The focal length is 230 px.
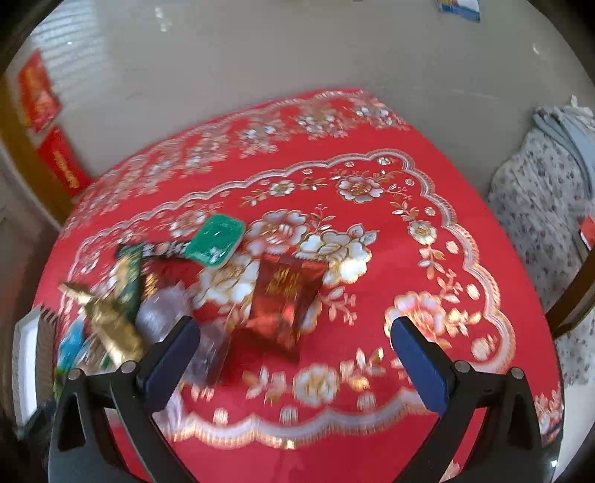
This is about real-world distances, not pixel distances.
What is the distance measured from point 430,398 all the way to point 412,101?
0.659m

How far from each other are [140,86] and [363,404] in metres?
0.676

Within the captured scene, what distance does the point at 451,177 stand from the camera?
215 mm

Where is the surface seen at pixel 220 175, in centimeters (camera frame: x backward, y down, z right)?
(-29.1, -10.2, -10.2)

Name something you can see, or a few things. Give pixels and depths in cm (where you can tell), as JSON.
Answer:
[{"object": "green-lidded tub", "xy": [218, 240], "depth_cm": 19.8}, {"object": "wooden chair", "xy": [573, 297]}, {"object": "red foil packet", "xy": [286, 297], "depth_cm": 15.2}, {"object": "flowered cloth", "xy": [539, 208]}]

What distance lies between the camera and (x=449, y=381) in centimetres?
5.5

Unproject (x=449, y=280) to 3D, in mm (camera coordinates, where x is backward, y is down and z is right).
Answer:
(-152, 24, 124)

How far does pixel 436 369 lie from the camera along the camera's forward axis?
0.062 meters

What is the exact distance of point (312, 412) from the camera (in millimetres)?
122

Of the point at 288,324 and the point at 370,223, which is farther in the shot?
the point at 370,223

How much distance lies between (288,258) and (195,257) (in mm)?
83

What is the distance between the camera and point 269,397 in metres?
0.132

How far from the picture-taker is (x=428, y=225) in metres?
0.184

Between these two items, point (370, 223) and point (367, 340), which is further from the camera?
point (370, 223)

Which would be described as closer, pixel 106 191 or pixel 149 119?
pixel 106 191

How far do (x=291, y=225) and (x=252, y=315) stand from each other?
3.85 inches

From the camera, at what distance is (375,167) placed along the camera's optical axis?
24.4 centimetres

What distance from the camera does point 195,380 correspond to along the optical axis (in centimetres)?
12.6
